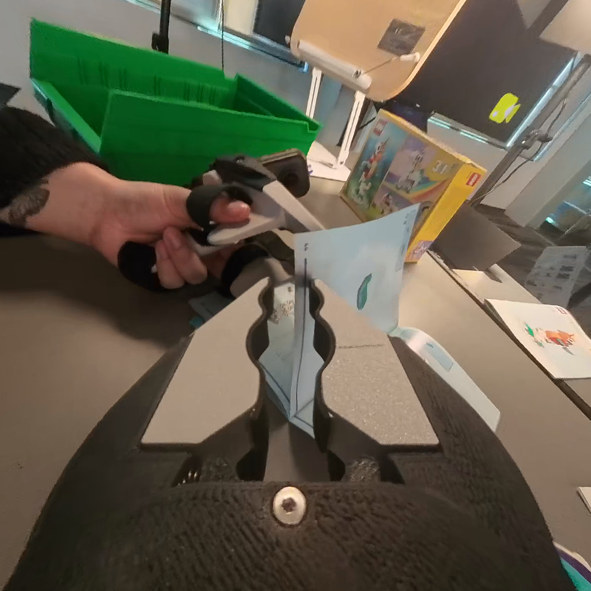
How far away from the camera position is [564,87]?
56.1 cm

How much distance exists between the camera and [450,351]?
0.309m

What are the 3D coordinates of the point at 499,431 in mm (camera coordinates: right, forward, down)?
(178, 248, 120)

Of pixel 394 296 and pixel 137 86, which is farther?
pixel 137 86

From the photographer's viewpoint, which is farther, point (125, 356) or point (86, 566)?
point (125, 356)

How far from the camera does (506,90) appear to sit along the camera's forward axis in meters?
1.665

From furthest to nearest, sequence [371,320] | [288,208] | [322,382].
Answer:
[371,320]
[288,208]
[322,382]

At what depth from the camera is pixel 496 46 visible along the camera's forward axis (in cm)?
150.3

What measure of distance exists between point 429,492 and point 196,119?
0.352 metres

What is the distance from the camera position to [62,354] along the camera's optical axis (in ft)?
0.580

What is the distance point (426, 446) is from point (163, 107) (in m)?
0.331

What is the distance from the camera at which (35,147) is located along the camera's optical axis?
0.692 ft

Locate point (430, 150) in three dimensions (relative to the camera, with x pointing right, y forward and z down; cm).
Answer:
(17.1, 37.5, -18.3)

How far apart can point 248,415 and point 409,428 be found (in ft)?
0.125

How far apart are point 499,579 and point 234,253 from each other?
0.722 feet

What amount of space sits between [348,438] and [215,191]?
164 millimetres

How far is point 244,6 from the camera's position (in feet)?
7.160

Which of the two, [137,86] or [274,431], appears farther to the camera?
[137,86]

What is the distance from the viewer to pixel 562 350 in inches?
15.31

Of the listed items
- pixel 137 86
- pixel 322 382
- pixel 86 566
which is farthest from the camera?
pixel 137 86

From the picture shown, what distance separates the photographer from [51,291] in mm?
206

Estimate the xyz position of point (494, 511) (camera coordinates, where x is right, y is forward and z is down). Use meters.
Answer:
(0.036, 0.051, 0.040)

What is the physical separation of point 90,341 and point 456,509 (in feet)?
0.709
